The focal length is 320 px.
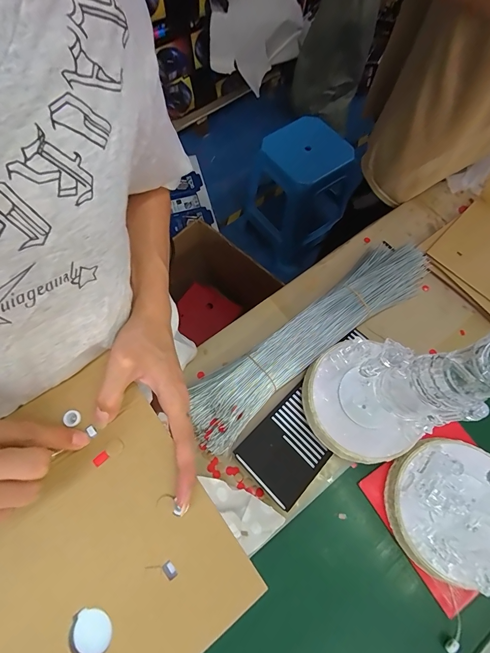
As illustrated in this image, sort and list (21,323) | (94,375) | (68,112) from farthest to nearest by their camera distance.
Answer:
(94,375), (21,323), (68,112)

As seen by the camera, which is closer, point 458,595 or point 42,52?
point 42,52

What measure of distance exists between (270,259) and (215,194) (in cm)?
65.1

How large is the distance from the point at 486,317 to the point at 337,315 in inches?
12.05

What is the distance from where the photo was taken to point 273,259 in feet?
4.993

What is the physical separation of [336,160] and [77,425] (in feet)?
4.207

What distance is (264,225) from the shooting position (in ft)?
4.969

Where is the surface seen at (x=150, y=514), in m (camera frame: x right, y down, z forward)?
(-0.071, 0.140, 0.242)

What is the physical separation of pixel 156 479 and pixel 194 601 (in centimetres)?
8.4

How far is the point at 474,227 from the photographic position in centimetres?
70.4

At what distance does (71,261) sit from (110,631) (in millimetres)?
247

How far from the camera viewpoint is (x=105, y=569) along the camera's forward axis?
0.752 ft

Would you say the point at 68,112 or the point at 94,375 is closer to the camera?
the point at 68,112

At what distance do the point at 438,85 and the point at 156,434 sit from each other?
0.685 meters

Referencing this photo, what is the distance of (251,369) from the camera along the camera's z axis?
574 millimetres

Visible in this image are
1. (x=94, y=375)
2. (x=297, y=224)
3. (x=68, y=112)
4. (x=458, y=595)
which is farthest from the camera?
(x=297, y=224)

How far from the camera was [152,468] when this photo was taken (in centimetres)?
25.2

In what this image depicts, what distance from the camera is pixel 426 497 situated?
0.458m

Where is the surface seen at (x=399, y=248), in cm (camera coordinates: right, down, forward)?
(33.5, -16.9, 70.3)

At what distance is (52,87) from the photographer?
14.9 cm

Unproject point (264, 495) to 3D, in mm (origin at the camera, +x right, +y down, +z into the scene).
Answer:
(33, 282, 540)

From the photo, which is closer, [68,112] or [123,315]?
[68,112]

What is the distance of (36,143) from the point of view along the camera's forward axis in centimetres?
15.1
